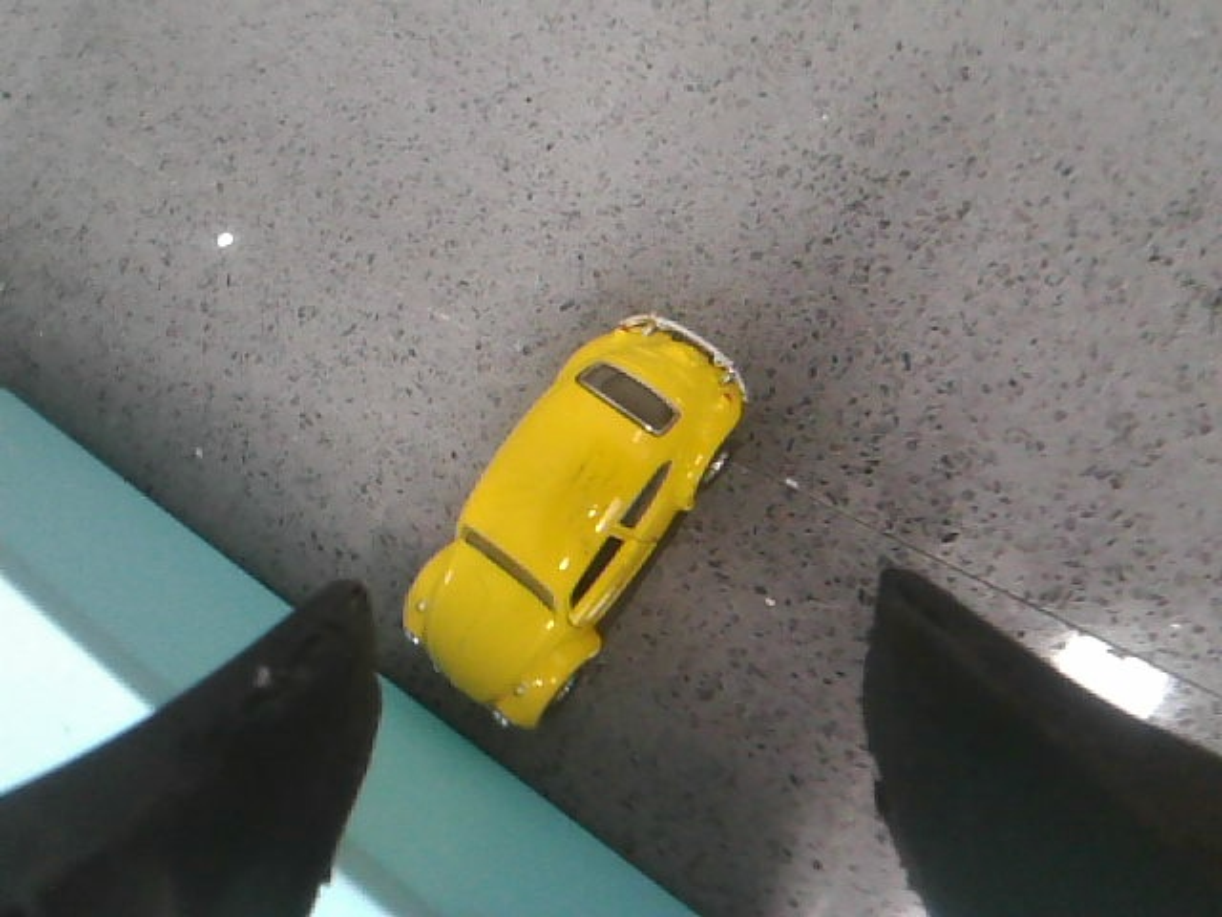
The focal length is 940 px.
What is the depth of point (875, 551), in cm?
22.9
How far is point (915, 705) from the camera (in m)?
0.096
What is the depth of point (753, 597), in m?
0.235
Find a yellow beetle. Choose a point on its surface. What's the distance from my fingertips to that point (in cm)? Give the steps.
Where the fingertips would meet: pixel (608, 688), depth ≈ 11.6 cm
Yellow beetle: pixel (613, 453), depth ≈ 21.1 cm
Ahead = object depth - fingertip depth = 21.1 - 11.6 = 9.5 cm
Right of the fingertips ≈ 0.1 cm
Down from the fingertips ≈ -2.6 cm
Straight-line distance = √(ahead² + right² + down²) = √(9.5² + 0.1² + (-2.6)²) = 9.8 cm
